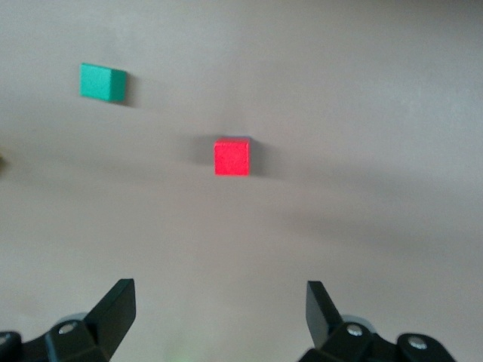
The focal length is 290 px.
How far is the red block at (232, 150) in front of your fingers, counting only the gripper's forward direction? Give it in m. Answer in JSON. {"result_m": 0.266}
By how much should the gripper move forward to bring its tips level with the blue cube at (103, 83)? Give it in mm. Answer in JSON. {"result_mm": 304}
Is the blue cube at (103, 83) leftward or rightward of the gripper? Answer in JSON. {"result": "left"}
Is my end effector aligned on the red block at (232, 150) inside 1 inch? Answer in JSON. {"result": false}
